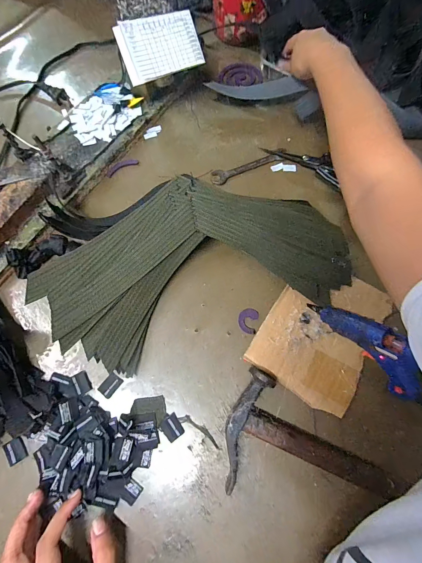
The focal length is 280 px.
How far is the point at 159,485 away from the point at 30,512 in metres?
0.121

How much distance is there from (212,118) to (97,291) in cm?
33.7

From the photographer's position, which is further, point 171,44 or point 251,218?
point 171,44

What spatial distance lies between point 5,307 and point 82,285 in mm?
117

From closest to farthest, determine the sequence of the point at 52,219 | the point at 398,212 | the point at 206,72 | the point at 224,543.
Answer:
the point at 398,212
the point at 224,543
the point at 52,219
the point at 206,72

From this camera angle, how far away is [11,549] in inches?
9.54

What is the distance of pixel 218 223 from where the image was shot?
322mm

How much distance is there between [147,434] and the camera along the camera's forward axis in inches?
12.01

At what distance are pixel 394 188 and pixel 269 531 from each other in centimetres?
35.3

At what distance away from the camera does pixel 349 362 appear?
0.334m

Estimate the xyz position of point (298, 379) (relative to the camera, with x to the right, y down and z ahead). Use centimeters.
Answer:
(10.3, 11.6, 32.8)

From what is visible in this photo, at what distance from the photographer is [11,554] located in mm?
241

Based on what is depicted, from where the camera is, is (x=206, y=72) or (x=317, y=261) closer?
(x=317, y=261)

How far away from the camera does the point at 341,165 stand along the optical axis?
0.952 feet

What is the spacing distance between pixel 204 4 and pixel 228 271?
524 mm

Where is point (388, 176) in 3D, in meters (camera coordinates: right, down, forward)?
(0.152, -0.090, 0.237)

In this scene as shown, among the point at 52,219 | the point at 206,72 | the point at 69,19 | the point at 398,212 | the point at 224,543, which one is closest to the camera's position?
the point at 398,212

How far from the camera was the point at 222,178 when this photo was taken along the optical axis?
412mm

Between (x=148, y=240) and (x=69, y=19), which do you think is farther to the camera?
(x=69, y=19)

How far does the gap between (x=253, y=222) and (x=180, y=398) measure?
0.737 feet

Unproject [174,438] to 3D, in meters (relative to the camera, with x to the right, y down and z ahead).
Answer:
(-0.040, 0.174, 0.306)

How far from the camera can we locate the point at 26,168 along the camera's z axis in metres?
0.365

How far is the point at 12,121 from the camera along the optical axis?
44.0cm
